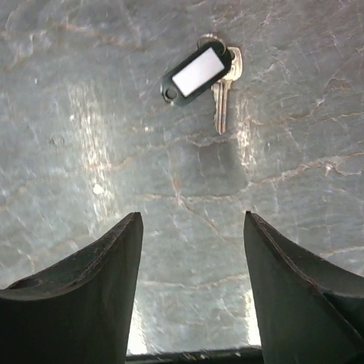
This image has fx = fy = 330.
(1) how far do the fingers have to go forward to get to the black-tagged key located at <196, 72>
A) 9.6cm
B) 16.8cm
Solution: A
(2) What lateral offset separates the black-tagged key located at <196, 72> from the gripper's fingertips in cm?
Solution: 0.2cm to the right
